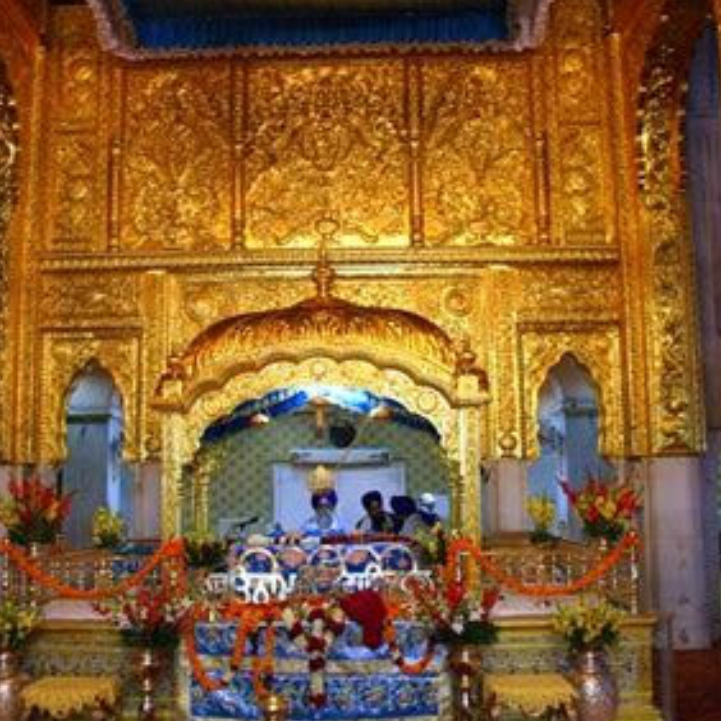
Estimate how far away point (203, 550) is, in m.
7.52
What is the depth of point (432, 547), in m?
7.84
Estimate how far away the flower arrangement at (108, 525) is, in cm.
827.7
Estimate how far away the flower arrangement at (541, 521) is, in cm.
809.4
